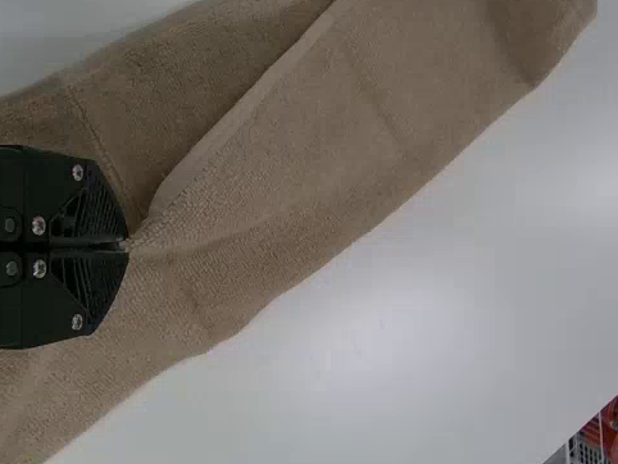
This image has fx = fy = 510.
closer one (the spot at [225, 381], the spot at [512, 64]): the spot at [225, 381]
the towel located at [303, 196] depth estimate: 33.6 cm
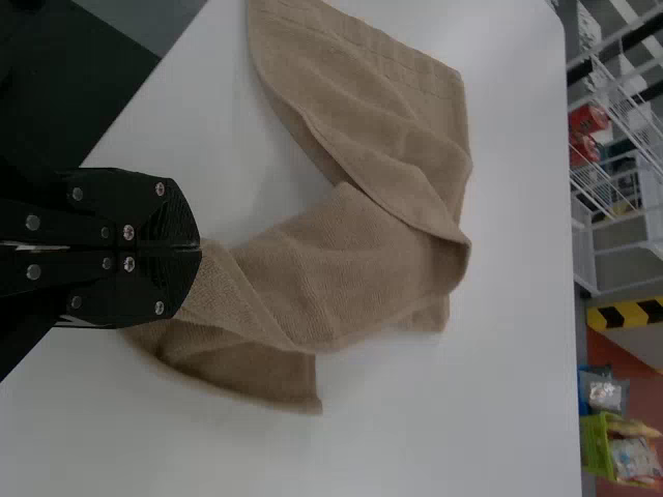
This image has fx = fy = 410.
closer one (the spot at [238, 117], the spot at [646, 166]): the spot at [238, 117]
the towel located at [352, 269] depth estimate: 31.8 cm
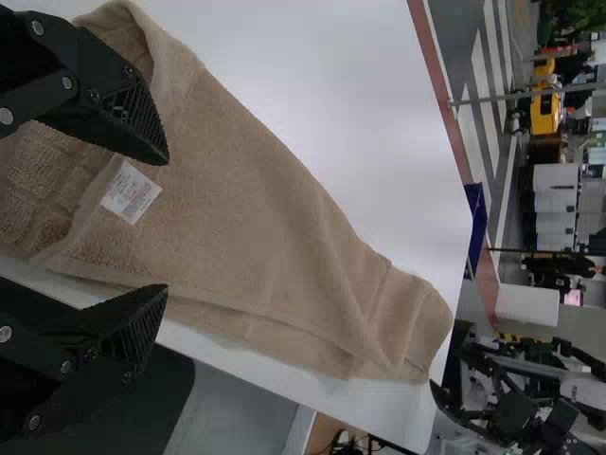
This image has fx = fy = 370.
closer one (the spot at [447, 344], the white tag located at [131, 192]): the white tag located at [131, 192]
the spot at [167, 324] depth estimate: 26.5 cm
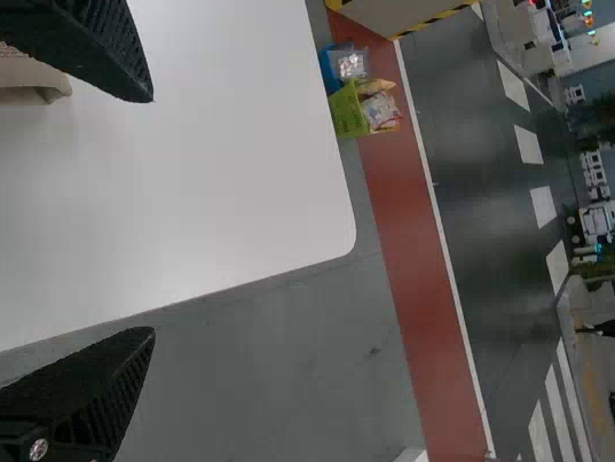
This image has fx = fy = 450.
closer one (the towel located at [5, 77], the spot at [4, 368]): the towel located at [5, 77]
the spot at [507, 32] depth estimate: 606.3 cm
